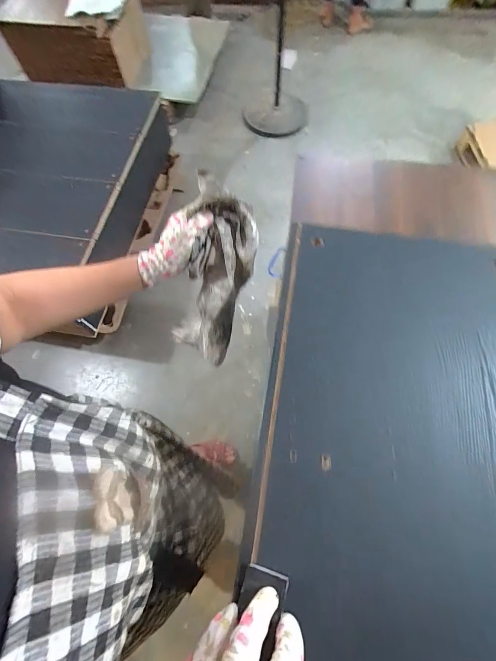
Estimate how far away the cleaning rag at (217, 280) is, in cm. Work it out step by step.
Edge pixels: (224, 190), (208, 361)
Physical size ≈ 27.8 cm
Apparent size = sqrt((224 - 208)^2 + (361 - 190)^2) = 172 px
Focal length ≈ 310 px
Distance = focal length * physical size / apparent size = 310 * 27.8 / 172 = 50.1 cm
